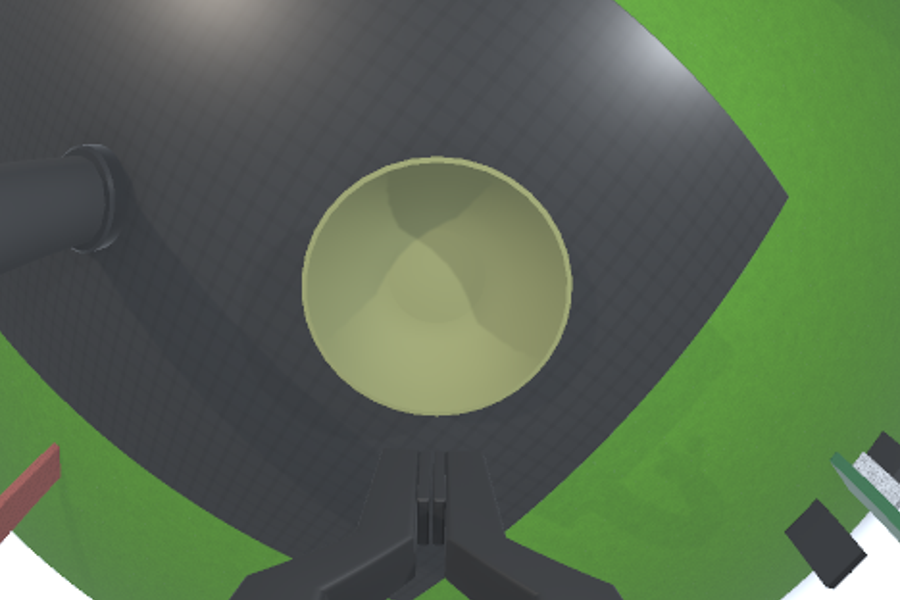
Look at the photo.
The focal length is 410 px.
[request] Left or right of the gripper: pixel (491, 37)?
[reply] Right.
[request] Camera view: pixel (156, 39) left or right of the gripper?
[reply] Left.
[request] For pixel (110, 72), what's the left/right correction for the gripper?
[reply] Left by 10.5 inches.
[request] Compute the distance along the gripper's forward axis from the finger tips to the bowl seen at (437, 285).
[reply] 7.5 inches.
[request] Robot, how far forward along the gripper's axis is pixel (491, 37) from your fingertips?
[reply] 7.6 inches.
